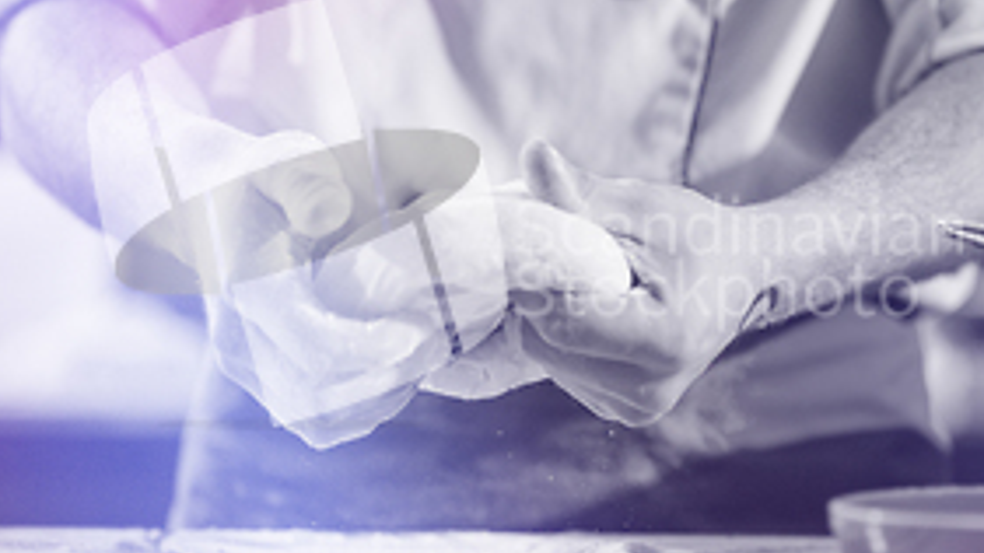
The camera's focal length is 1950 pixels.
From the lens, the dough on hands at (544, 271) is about 67.4 cm away.
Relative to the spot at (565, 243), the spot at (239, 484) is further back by 19.2 cm.
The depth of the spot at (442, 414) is 84.8 cm.
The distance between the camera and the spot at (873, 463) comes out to 85.8 cm.
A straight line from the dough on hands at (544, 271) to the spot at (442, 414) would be 19.0 cm long.
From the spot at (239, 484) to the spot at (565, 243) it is 26.1 cm.
